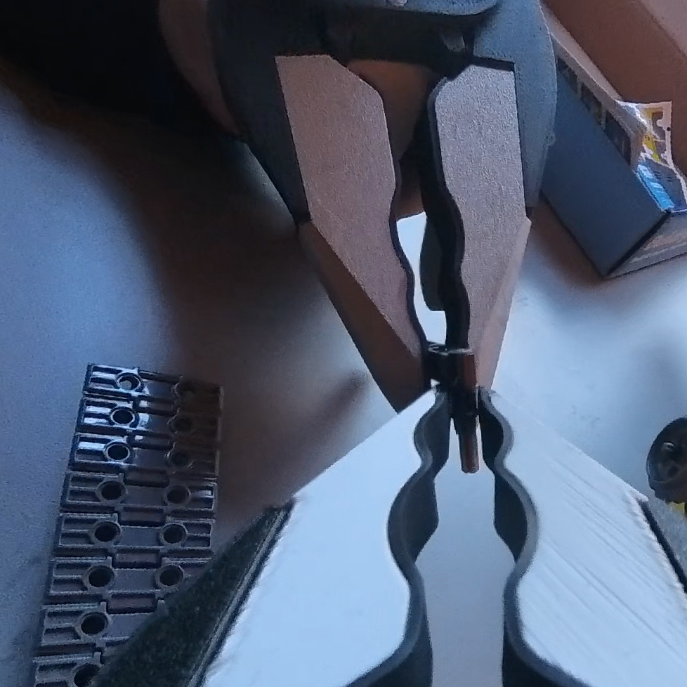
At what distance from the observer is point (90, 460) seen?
0.575ft

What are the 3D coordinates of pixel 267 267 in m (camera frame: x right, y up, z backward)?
(-0.026, 0.025, -0.254)

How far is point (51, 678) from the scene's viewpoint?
14.0 centimetres

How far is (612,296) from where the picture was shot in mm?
343

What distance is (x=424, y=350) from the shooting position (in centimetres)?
15.2

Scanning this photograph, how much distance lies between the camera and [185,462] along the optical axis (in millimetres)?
184

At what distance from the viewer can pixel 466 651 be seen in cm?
17.5

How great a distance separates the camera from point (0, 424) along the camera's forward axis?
182mm

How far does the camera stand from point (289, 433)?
20.8cm

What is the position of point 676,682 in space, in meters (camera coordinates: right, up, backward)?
(0.039, -0.040, -0.053)

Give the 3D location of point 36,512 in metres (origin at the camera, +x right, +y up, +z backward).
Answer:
(-0.079, -0.049, -0.169)

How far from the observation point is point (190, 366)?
21.3cm
